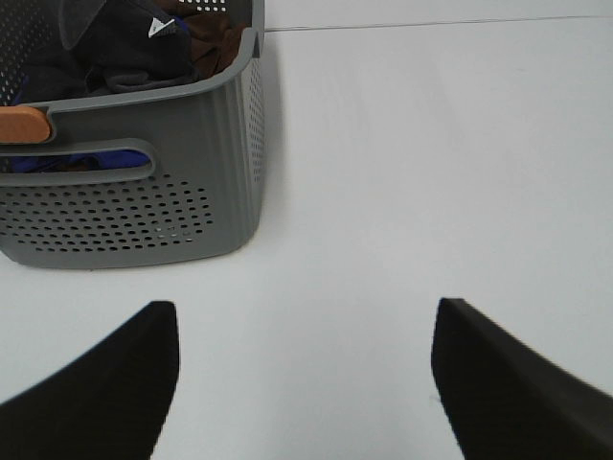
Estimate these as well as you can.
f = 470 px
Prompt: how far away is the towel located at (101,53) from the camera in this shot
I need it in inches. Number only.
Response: 16.8

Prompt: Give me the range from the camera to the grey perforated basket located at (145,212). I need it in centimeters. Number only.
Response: 36.3

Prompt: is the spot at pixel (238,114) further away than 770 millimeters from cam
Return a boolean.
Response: False

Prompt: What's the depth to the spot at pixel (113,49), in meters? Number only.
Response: 0.425

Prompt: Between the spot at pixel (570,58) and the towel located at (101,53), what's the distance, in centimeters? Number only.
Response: 58.8

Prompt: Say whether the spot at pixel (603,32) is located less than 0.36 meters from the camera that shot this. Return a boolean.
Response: False

